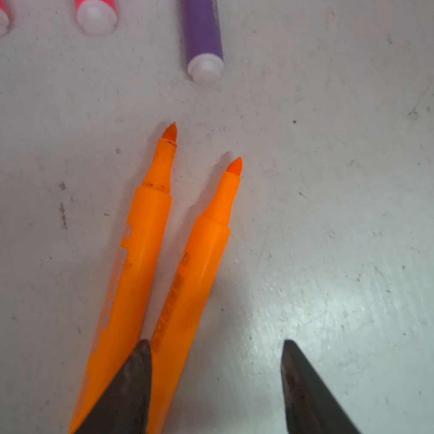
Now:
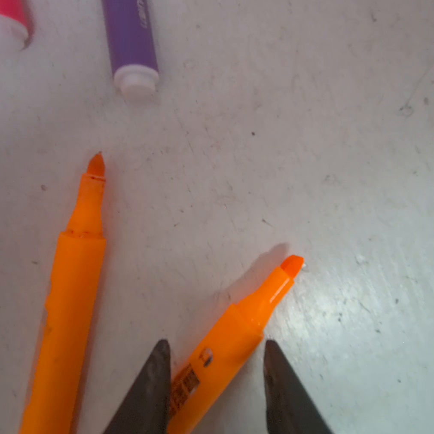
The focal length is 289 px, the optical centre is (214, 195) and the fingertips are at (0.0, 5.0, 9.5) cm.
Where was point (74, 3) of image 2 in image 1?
[154, 1]
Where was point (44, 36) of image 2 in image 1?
[127, 25]
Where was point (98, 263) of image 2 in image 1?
[168, 214]
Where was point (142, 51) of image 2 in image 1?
[214, 44]
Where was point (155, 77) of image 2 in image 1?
[221, 66]
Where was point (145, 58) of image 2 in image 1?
[216, 50]
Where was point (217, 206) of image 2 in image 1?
[263, 178]
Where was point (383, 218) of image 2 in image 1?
[394, 199]
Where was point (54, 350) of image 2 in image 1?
[131, 283]
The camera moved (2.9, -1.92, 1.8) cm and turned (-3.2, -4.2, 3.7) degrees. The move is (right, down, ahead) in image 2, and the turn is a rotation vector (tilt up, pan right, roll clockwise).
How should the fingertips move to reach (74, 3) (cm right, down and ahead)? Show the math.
Same point in image 1: (154, 1)
Lens distortion: small
Without the rotation = (154, 1) rotated by (3.2, 4.2, -3.7) degrees = (161, -17)
Parallax in x = 161 - 74 = 87 px
Pixels from centre = 161 - 214 = -53 px
Depth = (focal length × move right - pixels from centre × move ahead) / parallax = (289 × 2.9 - (-53) × 1.8) / 87 = (838.1 - (-95.4)) / 87 = 933.5 / 87 = 10.7 cm
Right of the camera ≈ -5.2 cm
Down from the camera ≈ -6.7 cm
From the fingertips = (right, down, depth) - fingertips = (-5.2, -6.7, 10.7) - (0.0, 5.0, 9.5) = (-5.2, -11.7, 1.2) cm
Would closing now pinch that exact spot? no
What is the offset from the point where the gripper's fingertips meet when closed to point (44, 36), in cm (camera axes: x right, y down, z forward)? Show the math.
Same point in image 1: (127, 25)
Lens distortion: small
Without the rotation = (127, 25) rotated by (3.2, 4.2, -3.7) degrees = (136, 12)
Parallax in x = 136 - 44 = 92 px
Pixels from centre = 136 - 214 = -78 px
Depth = (focal length × move right - pixels from centre × move ahead) / parallax = (289 × 2.9 - (-78) × 1.8) / 92 = (838.1 - (-140.4)) / 92 = 978.5 / 92 = 10.6 cm
Right of the camera ≈ -6.2 cm
Down from the camera ≈ -5.5 cm
From the fingertips = (right, down, depth) - fingertips = (-6.2, -5.5, 10.6) - (0.0, 5.0, 9.5) = (-6.2, -10.5, 1.1) cm
Would closing now pinch that exact spot? no
